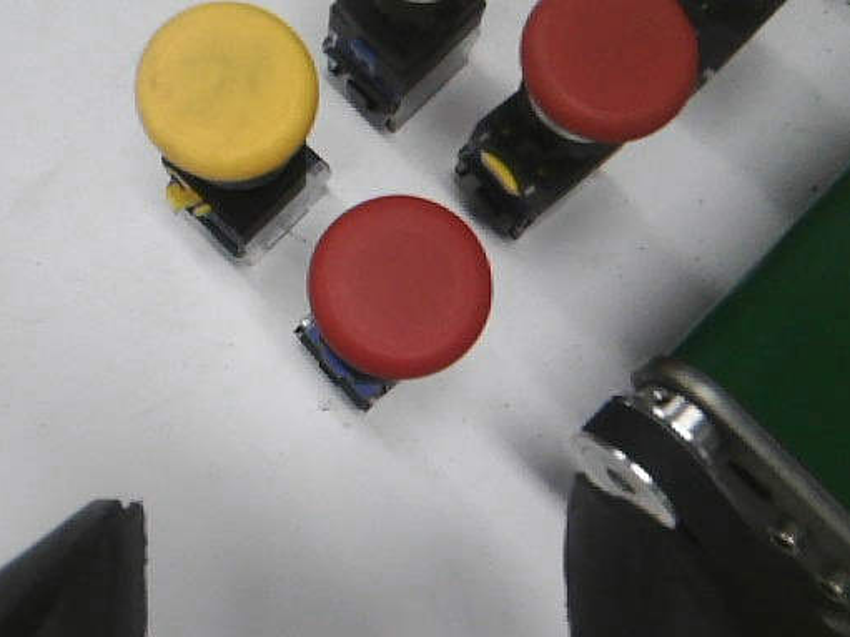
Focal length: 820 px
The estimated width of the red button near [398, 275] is 4 cm.
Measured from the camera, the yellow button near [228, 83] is 17 cm away.
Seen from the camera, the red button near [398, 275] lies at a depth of 17 cm.
